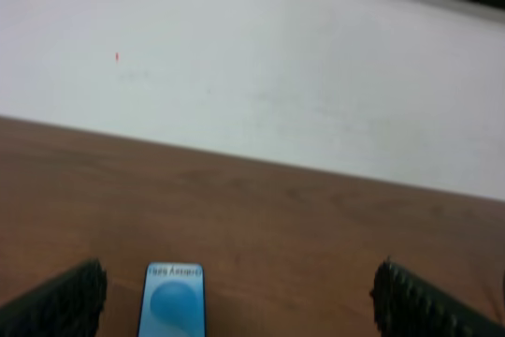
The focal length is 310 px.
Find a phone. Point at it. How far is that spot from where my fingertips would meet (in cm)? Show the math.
Where the fingertips would meet: at (239, 276), depth ≈ 9.5 cm
Phone: at (172, 305), depth ≈ 36.0 cm
Ahead = object depth - fingertip depth = 36.0 - 9.5 = 26.5 cm
Right of the fingertips ≈ -8.2 cm
Down from the fingertips ≈ 12.9 cm
Distance = √(ahead² + right² + down²) = √(26.5² + (-8.2)² + 12.9²) = 30.6 cm
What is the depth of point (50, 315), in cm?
6.9
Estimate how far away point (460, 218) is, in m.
0.661
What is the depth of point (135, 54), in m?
0.558
